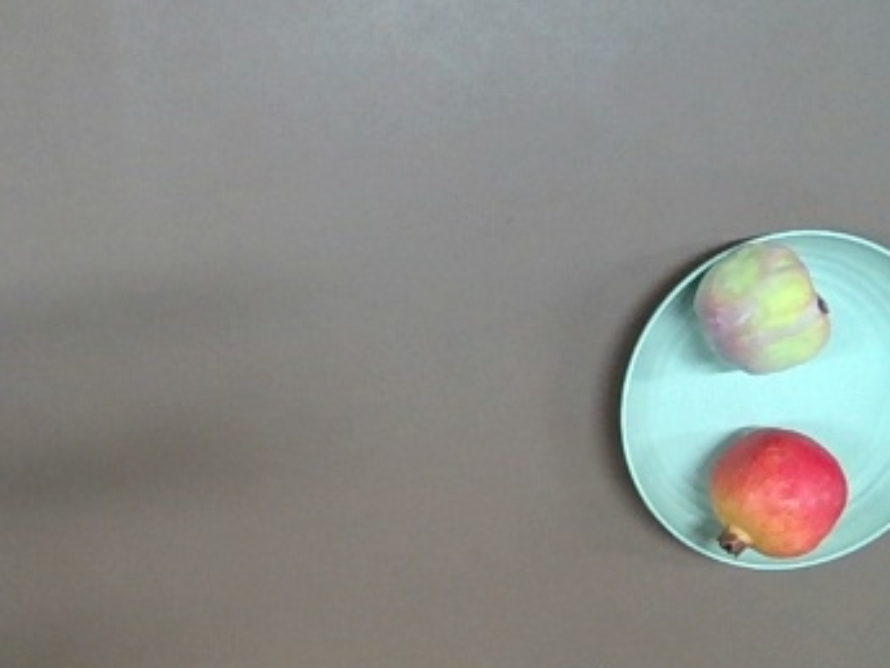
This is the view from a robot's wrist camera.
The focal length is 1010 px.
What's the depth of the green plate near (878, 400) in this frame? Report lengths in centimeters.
65.6 cm.
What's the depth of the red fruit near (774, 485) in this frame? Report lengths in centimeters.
59.9 cm.
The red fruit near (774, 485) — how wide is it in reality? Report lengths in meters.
0.079 m.
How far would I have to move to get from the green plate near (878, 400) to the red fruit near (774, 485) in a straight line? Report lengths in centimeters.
12.0 cm.
